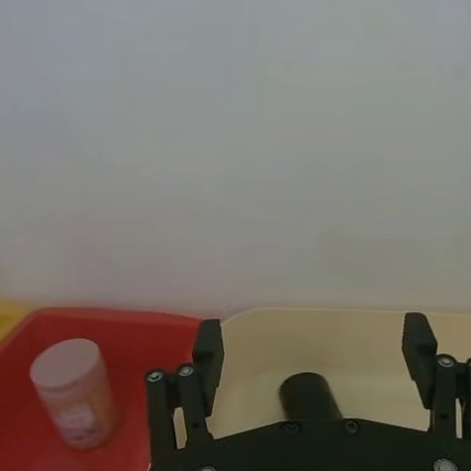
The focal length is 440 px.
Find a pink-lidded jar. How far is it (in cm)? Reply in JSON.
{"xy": [68, 374], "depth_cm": 32.7}
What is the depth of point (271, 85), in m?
0.33
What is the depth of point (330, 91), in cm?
32.4
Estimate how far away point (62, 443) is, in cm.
36.5
